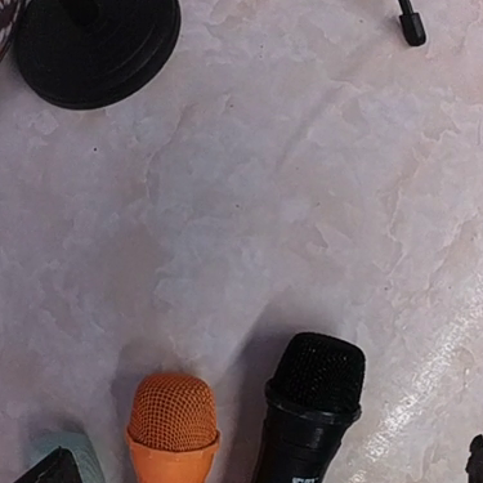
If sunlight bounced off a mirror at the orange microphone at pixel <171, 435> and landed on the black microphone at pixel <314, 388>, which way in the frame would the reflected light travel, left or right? Right.
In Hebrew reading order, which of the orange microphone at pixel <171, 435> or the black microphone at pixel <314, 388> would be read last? The orange microphone.
